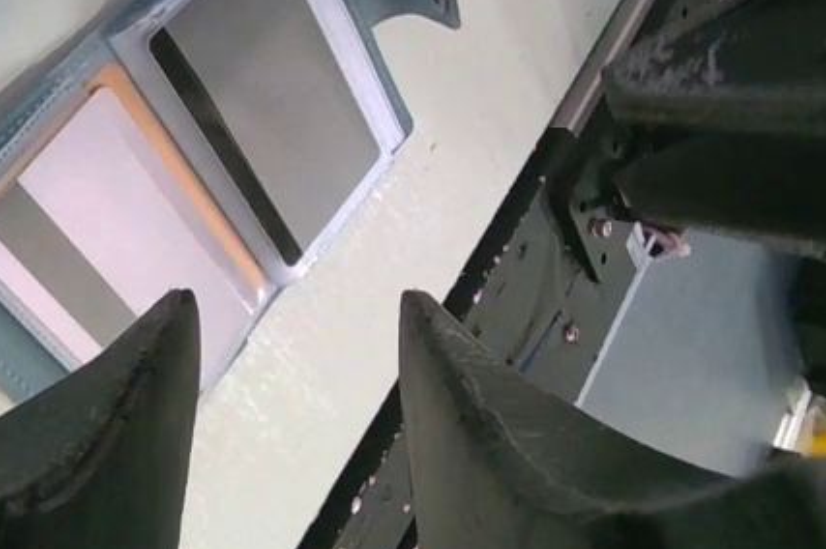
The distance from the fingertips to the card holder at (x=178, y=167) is 86 mm.
